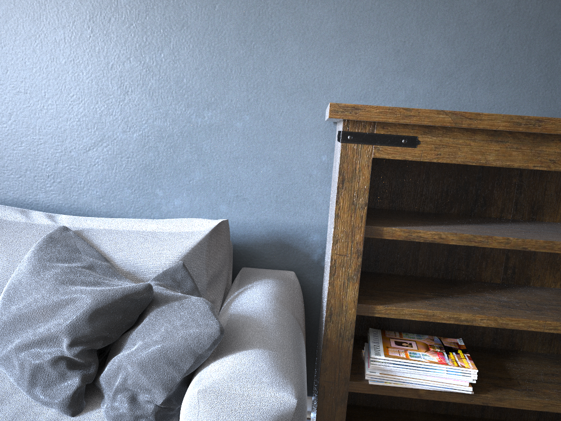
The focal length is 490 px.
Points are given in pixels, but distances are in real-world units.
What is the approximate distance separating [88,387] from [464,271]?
126 cm

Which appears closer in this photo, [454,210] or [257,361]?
[257,361]

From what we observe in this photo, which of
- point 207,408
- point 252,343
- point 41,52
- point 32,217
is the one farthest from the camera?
point 41,52

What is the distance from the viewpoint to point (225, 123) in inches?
68.0

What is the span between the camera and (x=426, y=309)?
1.40 meters

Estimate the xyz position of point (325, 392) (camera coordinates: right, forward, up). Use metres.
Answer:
(0.13, 1.43, -0.51)

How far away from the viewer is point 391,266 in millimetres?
1732

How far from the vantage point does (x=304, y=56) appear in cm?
167

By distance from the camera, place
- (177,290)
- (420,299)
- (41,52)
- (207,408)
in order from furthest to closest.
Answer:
(41,52) > (420,299) > (177,290) > (207,408)

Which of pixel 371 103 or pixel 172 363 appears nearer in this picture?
pixel 172 363

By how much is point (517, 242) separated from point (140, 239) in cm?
109

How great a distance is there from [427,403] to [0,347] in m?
1.44

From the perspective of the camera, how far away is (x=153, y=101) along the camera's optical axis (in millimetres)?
1733

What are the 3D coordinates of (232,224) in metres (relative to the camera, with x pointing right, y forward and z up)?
(-0.18, 1.79, -0.02)

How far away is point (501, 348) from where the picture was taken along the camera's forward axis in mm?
1754

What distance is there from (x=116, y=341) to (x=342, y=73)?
1114mm

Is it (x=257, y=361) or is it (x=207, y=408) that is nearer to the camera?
(x=207, y=408)

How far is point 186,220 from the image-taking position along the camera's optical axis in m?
1.58

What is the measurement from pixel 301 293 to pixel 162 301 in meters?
0.60

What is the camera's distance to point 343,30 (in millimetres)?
1644

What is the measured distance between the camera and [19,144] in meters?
1.80

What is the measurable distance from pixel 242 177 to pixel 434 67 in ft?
2.49

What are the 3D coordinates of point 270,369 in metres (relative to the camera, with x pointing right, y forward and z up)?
(-0.02, 1.03, -0.32)
